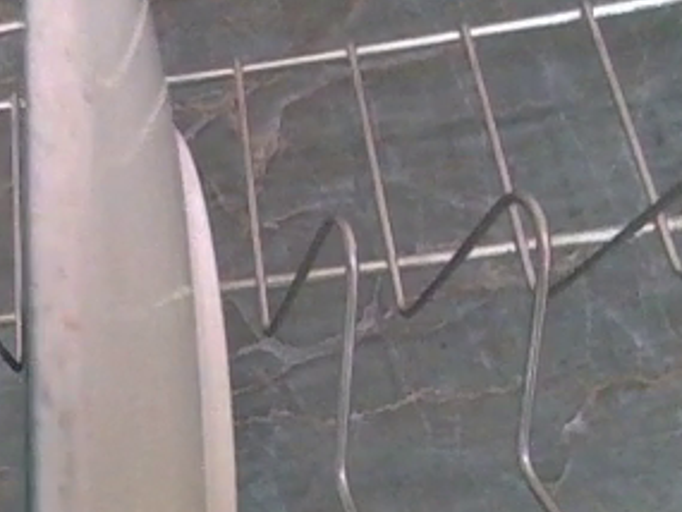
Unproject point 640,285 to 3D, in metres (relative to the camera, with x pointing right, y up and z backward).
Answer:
(0.073, -0.008, -0.246)

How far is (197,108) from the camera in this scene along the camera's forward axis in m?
0.269

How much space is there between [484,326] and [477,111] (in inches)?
2.46

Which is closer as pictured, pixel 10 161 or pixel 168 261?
pixel 168 261

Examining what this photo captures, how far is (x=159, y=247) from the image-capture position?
6.6 centimetres

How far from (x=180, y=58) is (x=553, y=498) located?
15.8 centimetres

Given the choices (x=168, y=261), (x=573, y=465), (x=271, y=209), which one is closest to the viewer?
(x=168, y=261)

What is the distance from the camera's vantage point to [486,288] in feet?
0.809

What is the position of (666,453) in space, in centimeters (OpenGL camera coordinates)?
(7.4, -4.6, -23.0)

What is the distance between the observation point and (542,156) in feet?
0.857

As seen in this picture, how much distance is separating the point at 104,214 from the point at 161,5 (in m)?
0.243

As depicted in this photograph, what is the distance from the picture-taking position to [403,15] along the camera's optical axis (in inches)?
11.06

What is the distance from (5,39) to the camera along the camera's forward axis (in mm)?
284

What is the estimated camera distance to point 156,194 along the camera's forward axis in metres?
0.067

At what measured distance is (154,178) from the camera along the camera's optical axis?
68 millimetres

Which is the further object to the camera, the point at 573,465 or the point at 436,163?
the point at 436,163

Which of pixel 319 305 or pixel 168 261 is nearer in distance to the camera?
pixel 168 261

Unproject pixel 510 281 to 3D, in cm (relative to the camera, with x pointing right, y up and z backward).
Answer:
(4.2, -0.7, -24.8)

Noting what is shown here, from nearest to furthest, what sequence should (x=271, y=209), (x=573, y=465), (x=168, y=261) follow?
(x=168, y=261) < (x=573, y=465) < (x=271, y=209)

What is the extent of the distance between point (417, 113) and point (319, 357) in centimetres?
7.5

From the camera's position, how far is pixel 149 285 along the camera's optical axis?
63 millimetres

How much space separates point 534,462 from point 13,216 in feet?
0.507

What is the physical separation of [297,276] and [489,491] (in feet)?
0.232
